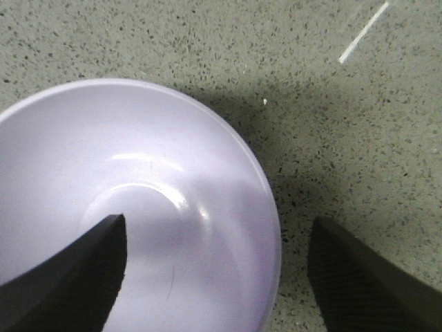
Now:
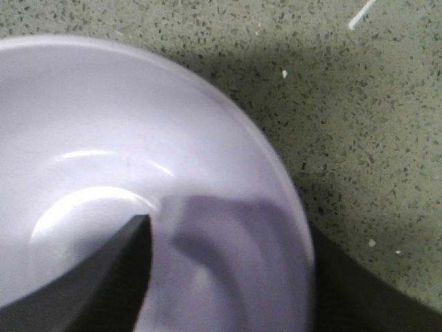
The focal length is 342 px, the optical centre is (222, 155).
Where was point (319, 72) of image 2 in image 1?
[291, 100]
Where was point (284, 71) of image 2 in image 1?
[264, 99]
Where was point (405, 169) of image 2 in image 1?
[359, 173]
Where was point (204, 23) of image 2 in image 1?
[205, 65]
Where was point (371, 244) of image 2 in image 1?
hidden
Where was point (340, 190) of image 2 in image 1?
[309, 188]
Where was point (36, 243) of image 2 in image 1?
[84, 224]
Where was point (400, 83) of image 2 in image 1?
[354, 108]
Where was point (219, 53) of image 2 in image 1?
[216, 87]
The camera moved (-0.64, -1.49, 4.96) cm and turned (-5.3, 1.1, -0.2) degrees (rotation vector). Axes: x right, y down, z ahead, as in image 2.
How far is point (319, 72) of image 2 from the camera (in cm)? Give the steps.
In image 1: (291, 100)
Lens distortion: small
Without the rotation = (291, 100) rotated by (5.3, -1.1, 0.2) degrees = (286, 67)
Disparity in x = 286 - 319 = -33 px
Pixels from centre = 286 - 222 = 64 px
Depth = (focal length · move right - pixels from centre · move ahead) / disparity = (342 · (-0.64) - 64 · 4.96) / (-33) = (-218.88 - 317.44) / (-33) = -536.32 / (-33) = 16.3 cm
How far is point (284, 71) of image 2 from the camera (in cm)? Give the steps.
In image 1: (264, 99)
Lens distortion: small
Without the rotation = (264, 99) rotated by (5.3, -1.1, 0.2) degrees = (258, 66)
Disparity in x = 258 - 284 = -26 px
Pixels from centre = 258 - 222 = 36 px
Depth = (focal length · move right - pixels from centre · move ahead) / disparity = (342 · (-0.64) - 36 · 4.96) / (-26) = (-218.88 - 178.56) / (-26) = -397.44 / (-26) = 15.3 cm
